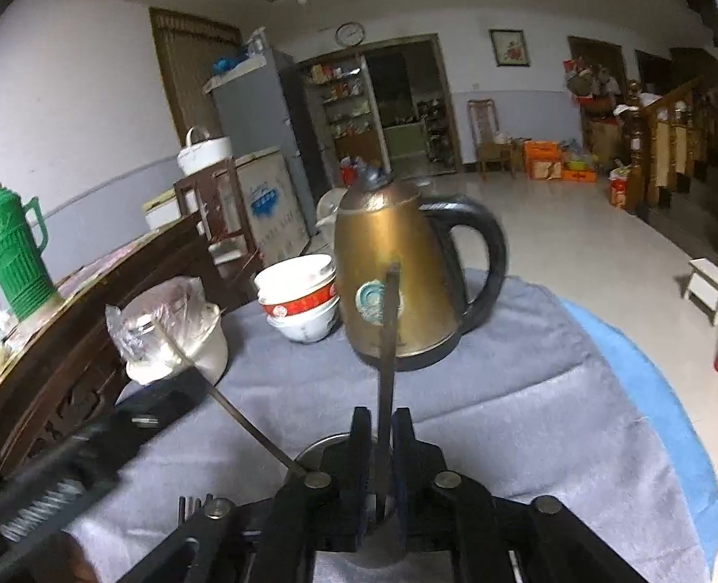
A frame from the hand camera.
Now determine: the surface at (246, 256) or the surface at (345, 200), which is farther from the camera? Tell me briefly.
The surface at (246, 256) sits farther back.
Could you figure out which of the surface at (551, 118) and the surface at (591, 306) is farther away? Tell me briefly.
The surface at (551, 118) is deeper.
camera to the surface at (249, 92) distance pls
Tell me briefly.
7.6 feet.
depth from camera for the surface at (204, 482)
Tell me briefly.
I'd estimate 1.0 feet.
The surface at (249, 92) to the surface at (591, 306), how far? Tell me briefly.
Looks like 9.5 feet.
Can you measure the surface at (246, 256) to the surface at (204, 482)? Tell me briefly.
Approximately 4.3 feet.
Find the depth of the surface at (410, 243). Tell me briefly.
The camera is 1.1 feet from the surface at (410, 243).
